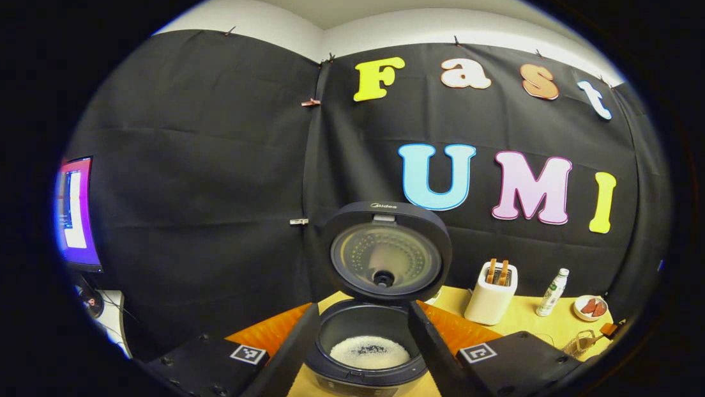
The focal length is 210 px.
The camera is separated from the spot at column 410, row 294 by 14 inches.
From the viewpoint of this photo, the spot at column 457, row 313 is 20 inches away.
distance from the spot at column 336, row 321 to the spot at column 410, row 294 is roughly 7 inches
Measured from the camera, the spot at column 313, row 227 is 42 inches away.
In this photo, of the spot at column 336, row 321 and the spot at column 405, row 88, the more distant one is the spot at column 405, row 88.
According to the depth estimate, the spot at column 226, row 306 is 25 inches from the camera.
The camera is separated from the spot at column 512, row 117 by 23 inches.
